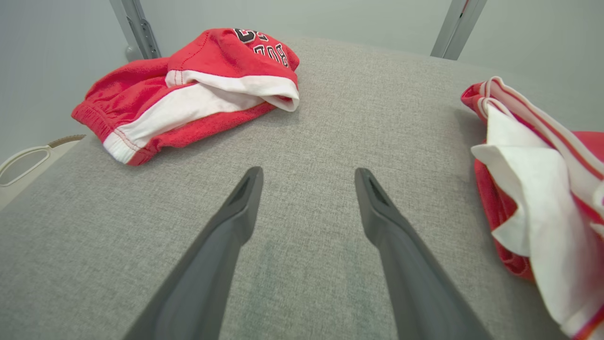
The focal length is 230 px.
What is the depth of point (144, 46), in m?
0.85
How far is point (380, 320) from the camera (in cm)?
11.8
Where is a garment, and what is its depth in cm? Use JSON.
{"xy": [168, 100], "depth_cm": 17.5}
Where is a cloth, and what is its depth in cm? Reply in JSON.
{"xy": [540, 165], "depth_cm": 13.0}
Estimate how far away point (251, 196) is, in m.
0.09
